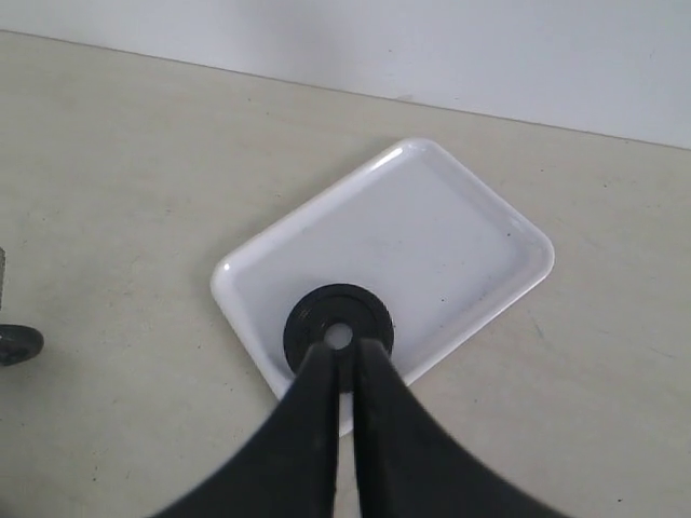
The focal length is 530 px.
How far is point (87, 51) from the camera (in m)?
0.739
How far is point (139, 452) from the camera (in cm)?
43.2
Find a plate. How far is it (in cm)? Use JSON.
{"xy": [325, 308], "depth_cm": 46.6}
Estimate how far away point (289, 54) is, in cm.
60.8
